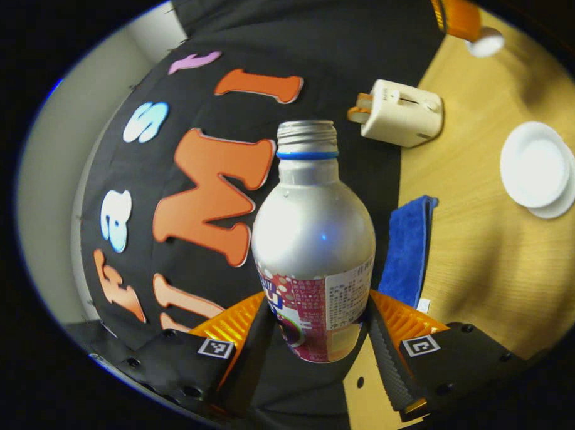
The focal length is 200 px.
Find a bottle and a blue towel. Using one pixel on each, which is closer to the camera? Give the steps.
Bottle: pixel (312, 225), depth ≈ 7.9 cm
Blue towel: pixel (409, 219), depth ≈ 44.4 cm
Comparison: 7.9 < 44.4
Answer: bottle
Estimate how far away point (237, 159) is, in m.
0.509
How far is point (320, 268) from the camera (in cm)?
7.7
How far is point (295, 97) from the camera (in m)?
0.586
